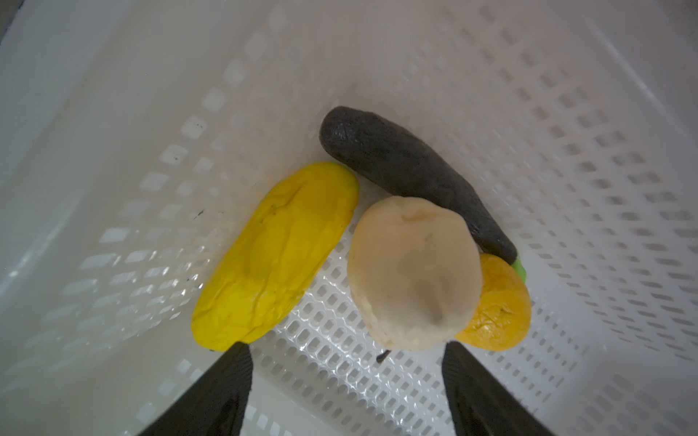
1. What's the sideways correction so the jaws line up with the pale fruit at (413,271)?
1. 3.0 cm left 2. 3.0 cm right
2.
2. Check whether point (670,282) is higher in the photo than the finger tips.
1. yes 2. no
1.
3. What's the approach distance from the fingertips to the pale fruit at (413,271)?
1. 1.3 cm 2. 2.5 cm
2.
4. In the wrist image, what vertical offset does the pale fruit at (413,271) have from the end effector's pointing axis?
1.9 cm up.
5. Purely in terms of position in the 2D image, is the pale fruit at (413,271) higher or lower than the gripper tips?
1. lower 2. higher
2.
